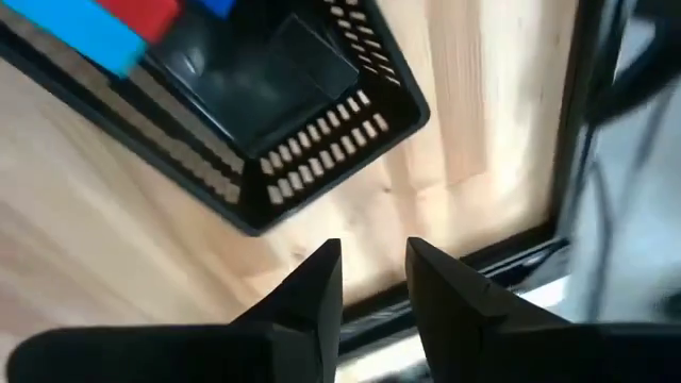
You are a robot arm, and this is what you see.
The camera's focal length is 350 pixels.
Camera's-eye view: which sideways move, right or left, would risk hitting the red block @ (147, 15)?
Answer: left
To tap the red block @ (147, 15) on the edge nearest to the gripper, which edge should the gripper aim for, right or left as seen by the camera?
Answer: right
